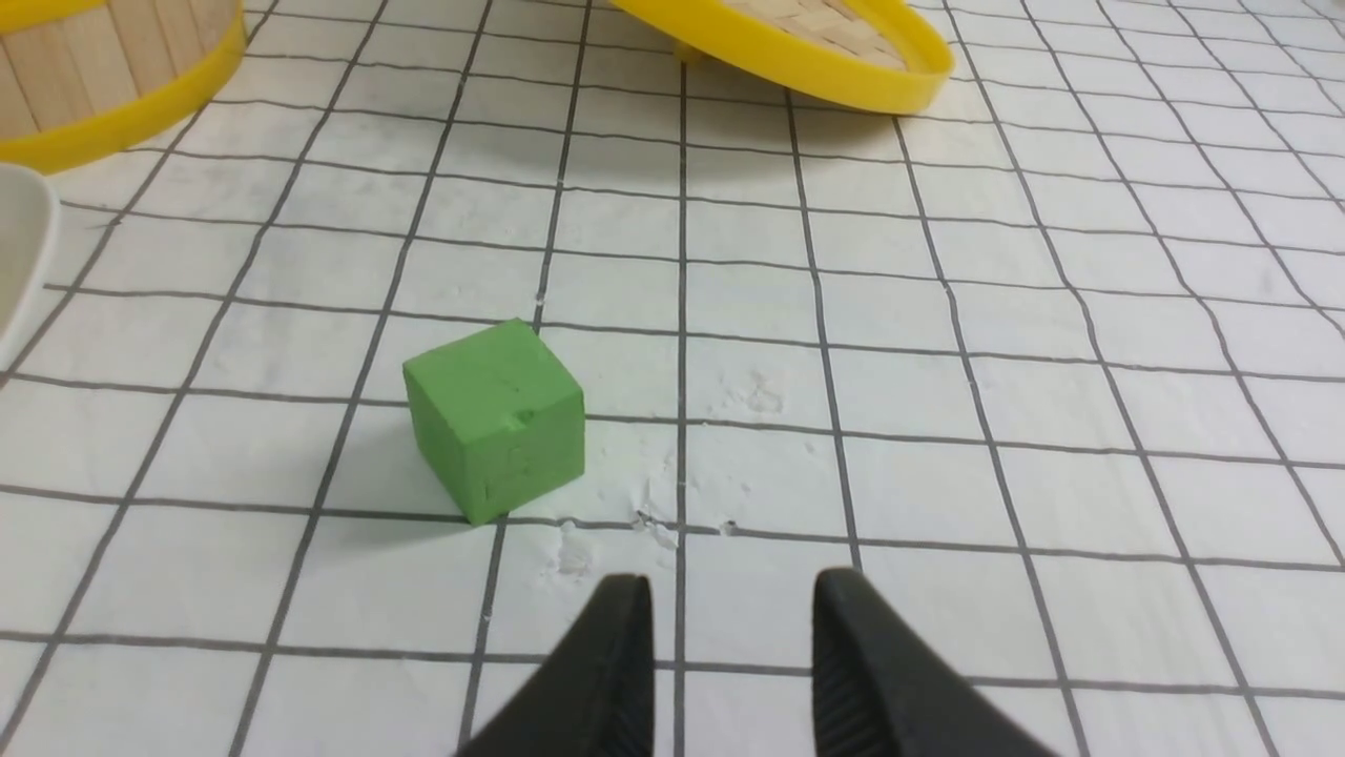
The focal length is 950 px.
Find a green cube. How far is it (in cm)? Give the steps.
Location: (492, 390)
Edge pixels: (461, 340), (539, 496)
Apparent size = √((539 - 461)² + (496 - 340)²) = 174 px
True size ≈ 4.6 cm
Depth = focal length × true size / apparent size = 950 × 4.6 / 174 = 25.1 cm
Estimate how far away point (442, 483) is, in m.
0.260
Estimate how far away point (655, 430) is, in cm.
28.3
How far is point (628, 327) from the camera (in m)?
0.314
